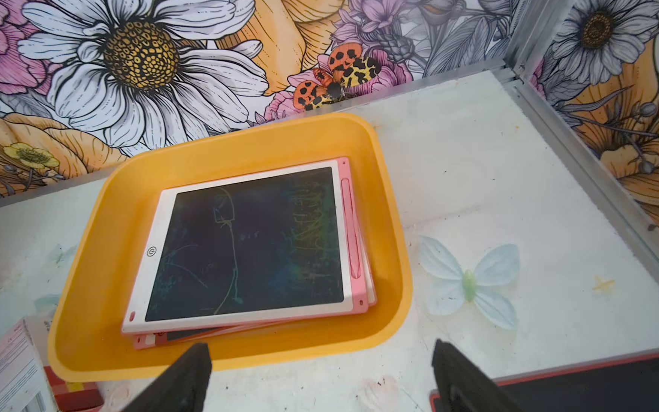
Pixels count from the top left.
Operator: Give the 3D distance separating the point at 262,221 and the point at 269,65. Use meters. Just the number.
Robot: 0.228
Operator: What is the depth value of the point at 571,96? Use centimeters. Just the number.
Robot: 38.8
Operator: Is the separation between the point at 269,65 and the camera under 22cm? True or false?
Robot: false
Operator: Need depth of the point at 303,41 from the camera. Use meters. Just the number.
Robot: 0.368
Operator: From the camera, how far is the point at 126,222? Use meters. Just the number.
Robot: 0.334
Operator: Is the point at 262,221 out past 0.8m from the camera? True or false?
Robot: false
